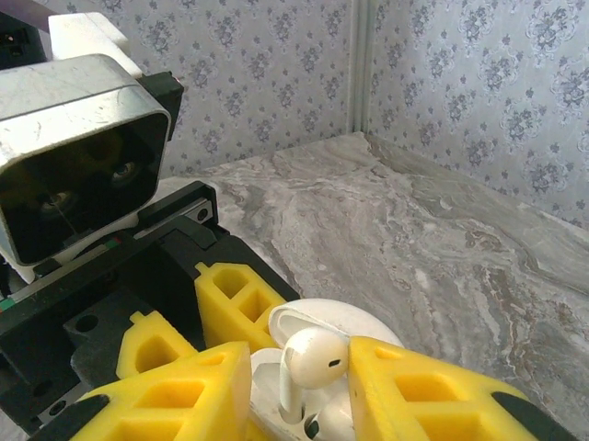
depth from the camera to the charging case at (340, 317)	10cm
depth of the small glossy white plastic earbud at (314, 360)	8cm
